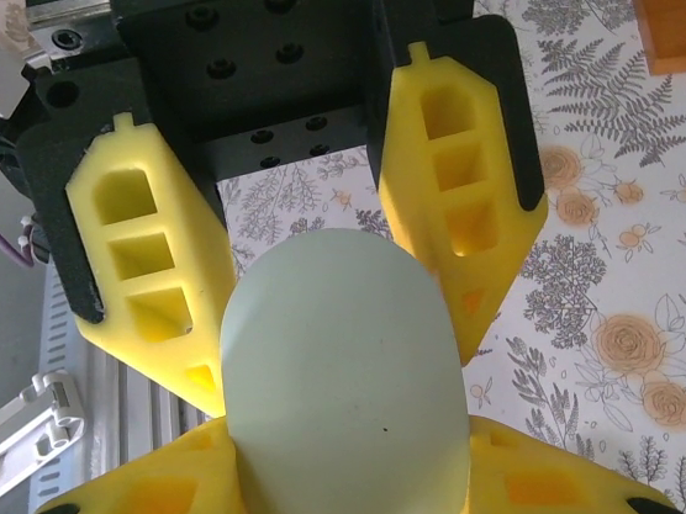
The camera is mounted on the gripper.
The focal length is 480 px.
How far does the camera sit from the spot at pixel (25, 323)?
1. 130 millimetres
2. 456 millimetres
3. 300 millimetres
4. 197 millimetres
2. 456 millimetres
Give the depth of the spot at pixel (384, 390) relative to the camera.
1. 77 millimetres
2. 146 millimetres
1. 77 millimetres
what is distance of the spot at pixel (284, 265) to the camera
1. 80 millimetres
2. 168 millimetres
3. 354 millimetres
1. 80 millimetres
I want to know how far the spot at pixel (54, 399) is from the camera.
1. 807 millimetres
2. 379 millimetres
2. 379 millimetres
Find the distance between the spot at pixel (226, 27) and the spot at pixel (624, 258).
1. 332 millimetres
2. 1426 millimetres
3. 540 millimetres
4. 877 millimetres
1. 332 millimetres
